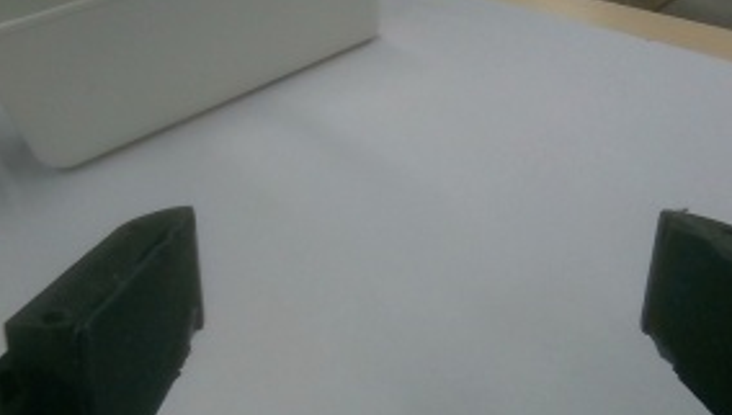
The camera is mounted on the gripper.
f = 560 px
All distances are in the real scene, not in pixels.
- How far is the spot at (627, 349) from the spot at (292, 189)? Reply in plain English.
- The straight-line distance between the spot at (627, 349) and the spot at (292, 189) is 7.2 in.
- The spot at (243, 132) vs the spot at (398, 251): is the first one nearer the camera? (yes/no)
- no
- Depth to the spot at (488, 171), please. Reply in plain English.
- The spot at (488, 171) sits 12.0 in from the camera.
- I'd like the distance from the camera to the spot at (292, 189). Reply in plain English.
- The camera sees the spot at (292, 189) at a depth of 12.2 in.
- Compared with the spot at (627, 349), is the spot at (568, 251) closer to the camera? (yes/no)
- no
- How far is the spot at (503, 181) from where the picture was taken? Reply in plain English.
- Relative to the camera, the spot at (503, 181) sits at a depth of 11.7 in.
